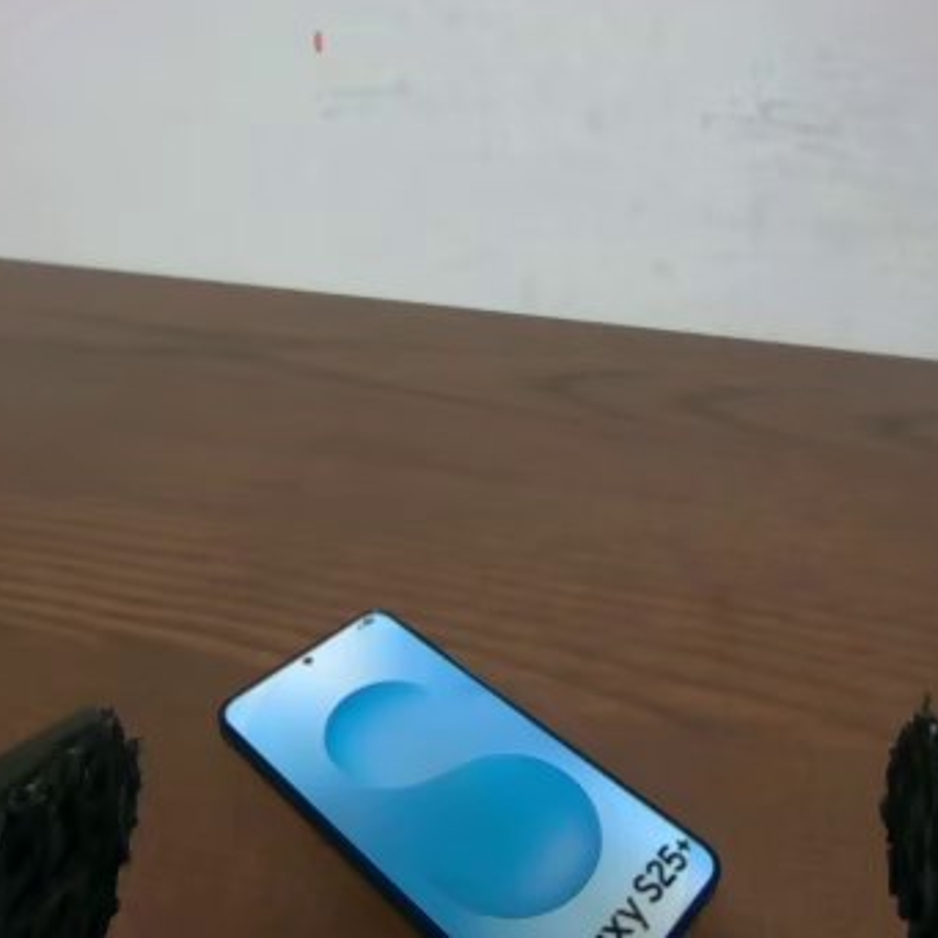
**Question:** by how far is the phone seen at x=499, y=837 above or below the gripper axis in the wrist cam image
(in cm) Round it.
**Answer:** 15 centimeters down

